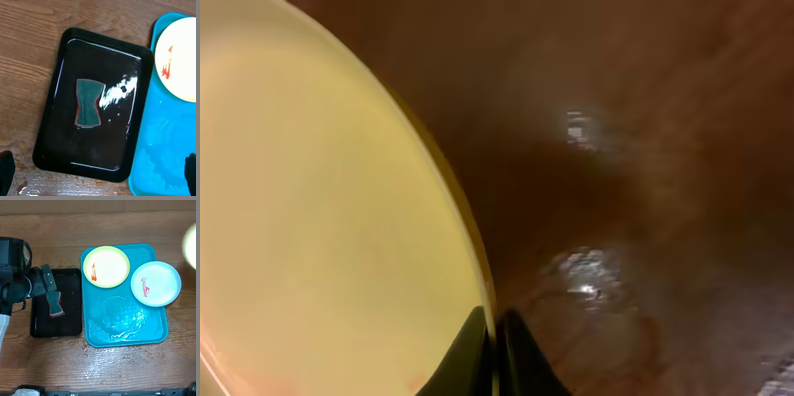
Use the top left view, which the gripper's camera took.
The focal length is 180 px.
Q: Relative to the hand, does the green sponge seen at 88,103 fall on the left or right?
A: left
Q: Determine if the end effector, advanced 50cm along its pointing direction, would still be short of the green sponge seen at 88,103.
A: no
